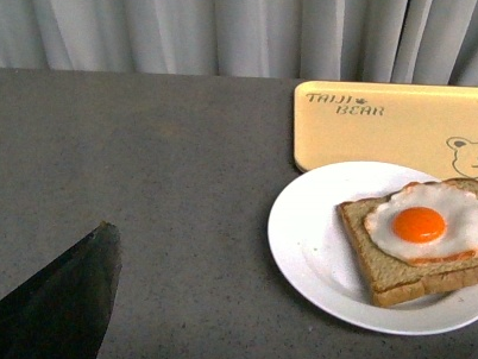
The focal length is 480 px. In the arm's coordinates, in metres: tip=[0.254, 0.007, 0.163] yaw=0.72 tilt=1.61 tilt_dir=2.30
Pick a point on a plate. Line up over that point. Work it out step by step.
Plate: pixel (308, 235)
Going straight down, the gripper lands: below the image
Offset right in the image: about 0.036 m
Offset up in the image: about 0.256 m
Image right, in the arm's axes = (cos(yaw), sin(yaw)) = (cos(0.72), sin(0.72)) = (0.752, 0.659)
Image up, in the arm's axes = (-sin(yaw), cos(yaw)) = (-0.659, 0.752)
Move = offset right * image right + offset up * image up = 0.036 * (0.752, 0.659) + 0.256 * (-0.659, 0.752) = (-0.142, 0.216) m
Goal = tip + move = (0.254, 0.007) + (-0.142, 0.216) = (0.112, 0.223) m
Length of the move = sqrt((-0.142)^2 + 0.216^2) = 0.258 m
Lined up already (within 0.02 m)? 0.258 >= 0.02, so no
